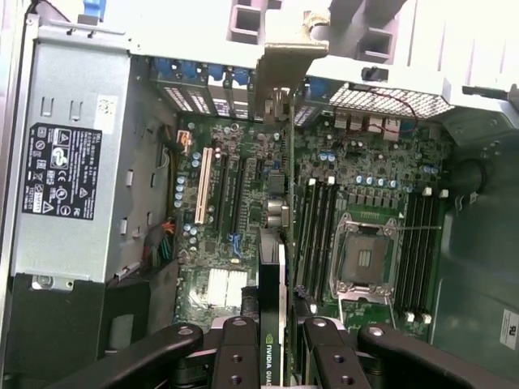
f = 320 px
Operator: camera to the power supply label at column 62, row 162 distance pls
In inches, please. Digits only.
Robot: 8.8
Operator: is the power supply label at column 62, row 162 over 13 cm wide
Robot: no
